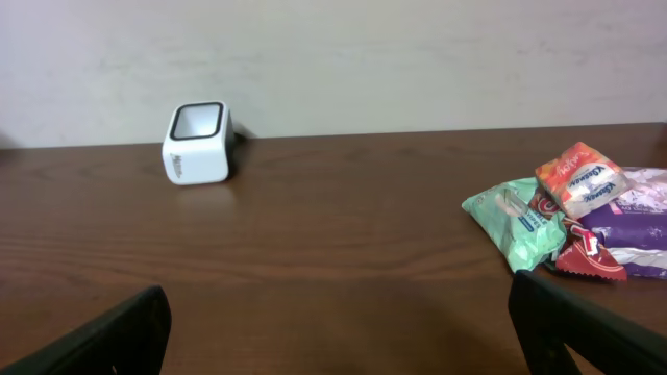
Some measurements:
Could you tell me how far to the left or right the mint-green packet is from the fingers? My estimate is 17.7 cm right.
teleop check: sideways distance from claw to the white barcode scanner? Best guess: 18.5 cm left.
